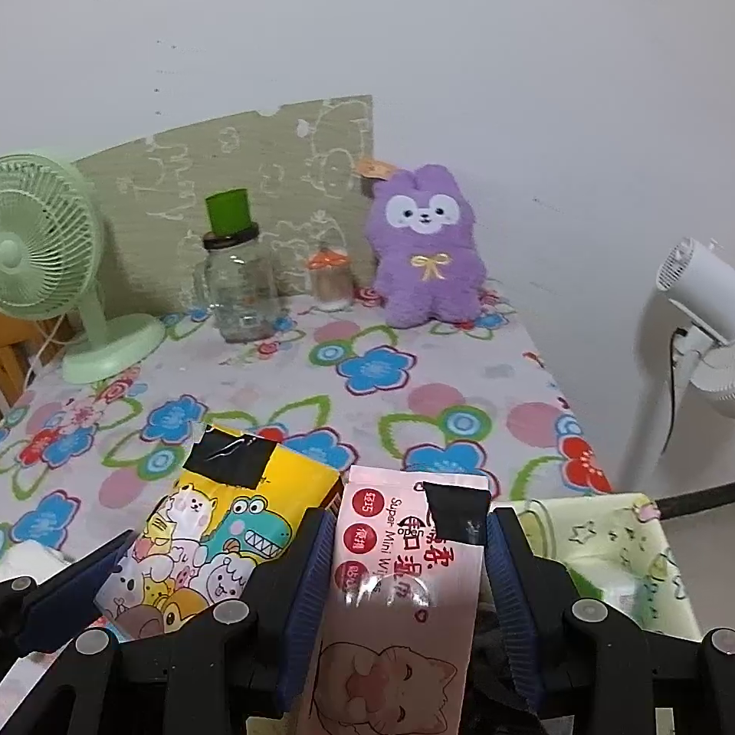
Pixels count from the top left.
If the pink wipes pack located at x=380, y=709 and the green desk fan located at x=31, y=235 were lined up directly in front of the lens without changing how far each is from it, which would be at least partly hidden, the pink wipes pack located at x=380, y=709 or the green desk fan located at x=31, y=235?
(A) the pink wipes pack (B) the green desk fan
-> B
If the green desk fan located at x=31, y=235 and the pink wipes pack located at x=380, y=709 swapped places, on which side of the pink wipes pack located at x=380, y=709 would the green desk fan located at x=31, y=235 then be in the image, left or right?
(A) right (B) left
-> A
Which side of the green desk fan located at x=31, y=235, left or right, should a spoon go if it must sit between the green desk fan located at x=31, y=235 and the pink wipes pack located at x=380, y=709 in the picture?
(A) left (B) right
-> B
